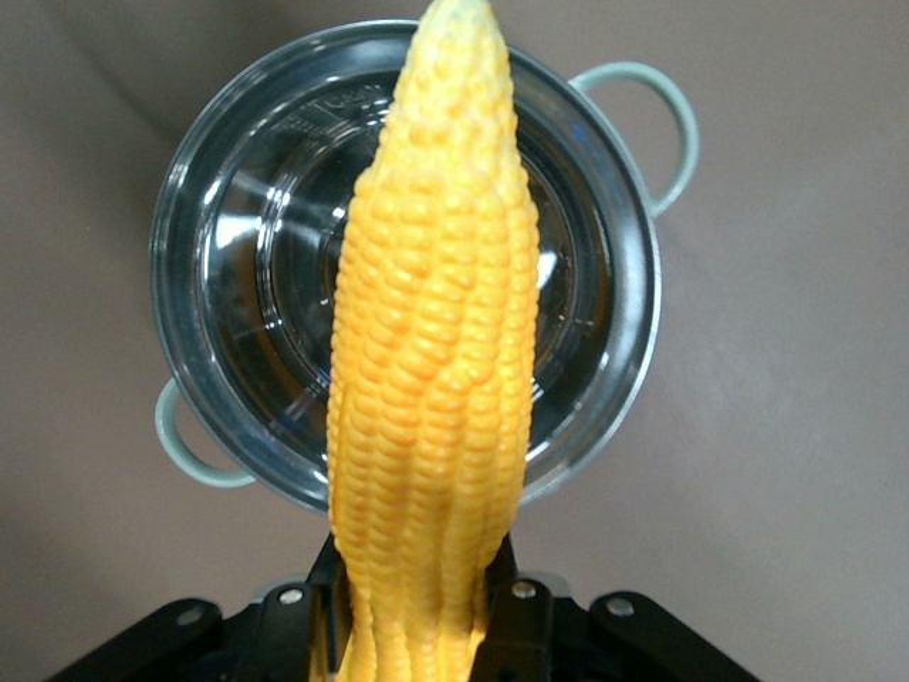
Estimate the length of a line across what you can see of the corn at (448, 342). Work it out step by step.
Actual size ~ 4.2 cm
Edges: (333, 336), (534, 348)
Apparent size = sqrt((534 - 333)**2 + (348 - 336)**2) = 201 px
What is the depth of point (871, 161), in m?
0.350
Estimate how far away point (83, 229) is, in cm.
38.8
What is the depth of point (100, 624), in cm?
47.3
